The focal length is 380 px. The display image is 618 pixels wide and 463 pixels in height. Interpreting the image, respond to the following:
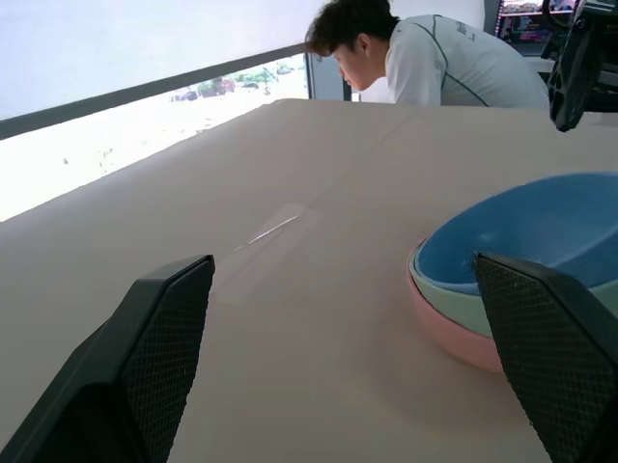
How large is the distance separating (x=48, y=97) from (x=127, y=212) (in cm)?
37.7

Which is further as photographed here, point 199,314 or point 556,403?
point 199,314

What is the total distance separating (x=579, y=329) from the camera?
6.4 centimetres

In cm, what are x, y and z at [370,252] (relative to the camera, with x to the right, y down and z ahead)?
(6.0, 1.8, 37.6)

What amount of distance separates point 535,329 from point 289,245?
334mm

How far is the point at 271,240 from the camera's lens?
0.415m

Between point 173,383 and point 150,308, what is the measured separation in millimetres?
17

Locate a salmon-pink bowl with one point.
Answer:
(449, 340)

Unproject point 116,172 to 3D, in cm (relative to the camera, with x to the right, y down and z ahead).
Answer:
(-33.7, -10.8, 66.2)

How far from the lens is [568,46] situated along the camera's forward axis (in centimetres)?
21.9

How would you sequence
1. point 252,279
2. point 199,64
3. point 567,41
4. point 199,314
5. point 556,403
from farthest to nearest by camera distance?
1. point 199,64
2. point 252,279
3. point 567,41
4. point 199,314
5. point 556,403

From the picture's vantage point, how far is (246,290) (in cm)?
34.8

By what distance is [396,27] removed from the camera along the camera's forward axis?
0.967 m

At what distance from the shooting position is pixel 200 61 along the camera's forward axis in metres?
0.945

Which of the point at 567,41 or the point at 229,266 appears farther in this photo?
the point at 229,266

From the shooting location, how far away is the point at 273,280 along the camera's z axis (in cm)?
35.7

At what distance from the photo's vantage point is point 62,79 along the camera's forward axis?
28.02 inches

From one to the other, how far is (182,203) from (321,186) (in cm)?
19.2

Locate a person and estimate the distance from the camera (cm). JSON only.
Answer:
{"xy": [425, 57], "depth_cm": 92.2}
